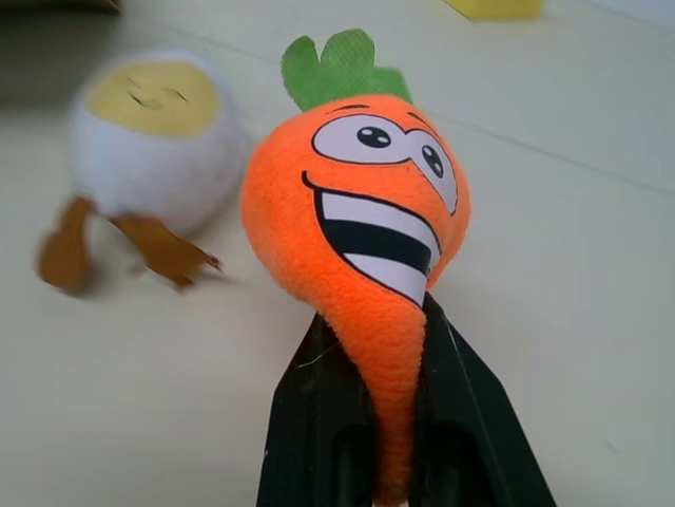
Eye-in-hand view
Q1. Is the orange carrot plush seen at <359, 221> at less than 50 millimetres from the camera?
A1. No.

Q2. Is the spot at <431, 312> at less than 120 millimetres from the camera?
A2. Yes.

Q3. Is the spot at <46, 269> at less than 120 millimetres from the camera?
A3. No.

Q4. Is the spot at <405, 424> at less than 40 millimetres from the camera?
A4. No.

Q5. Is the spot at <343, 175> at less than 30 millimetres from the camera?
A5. No.

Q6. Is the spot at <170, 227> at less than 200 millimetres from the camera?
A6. Yes.

